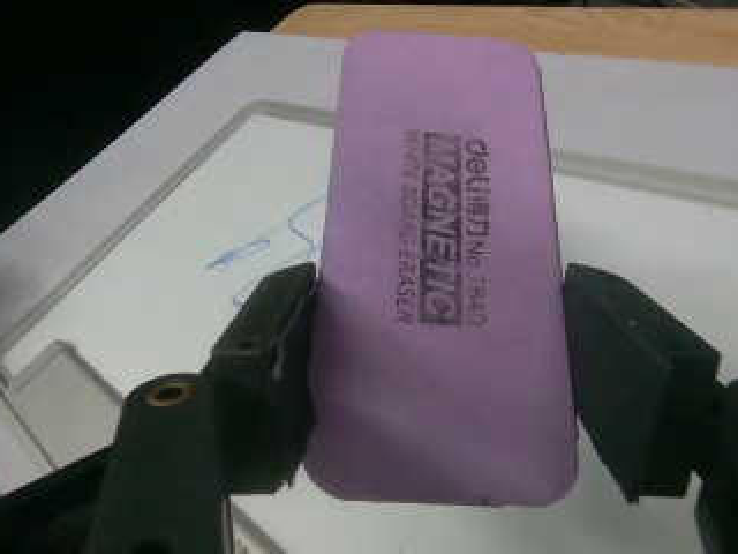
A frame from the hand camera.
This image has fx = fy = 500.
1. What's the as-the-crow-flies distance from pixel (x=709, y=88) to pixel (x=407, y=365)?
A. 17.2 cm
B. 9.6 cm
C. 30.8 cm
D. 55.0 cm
C
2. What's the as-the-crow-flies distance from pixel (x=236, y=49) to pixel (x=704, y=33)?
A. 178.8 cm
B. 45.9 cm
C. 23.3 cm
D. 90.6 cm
B
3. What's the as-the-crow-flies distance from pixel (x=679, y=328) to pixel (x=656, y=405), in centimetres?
1.2 cm.
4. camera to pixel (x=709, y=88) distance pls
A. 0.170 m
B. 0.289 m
B
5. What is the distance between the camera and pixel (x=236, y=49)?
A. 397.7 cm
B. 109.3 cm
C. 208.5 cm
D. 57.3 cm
D
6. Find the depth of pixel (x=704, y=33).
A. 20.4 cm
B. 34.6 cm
B
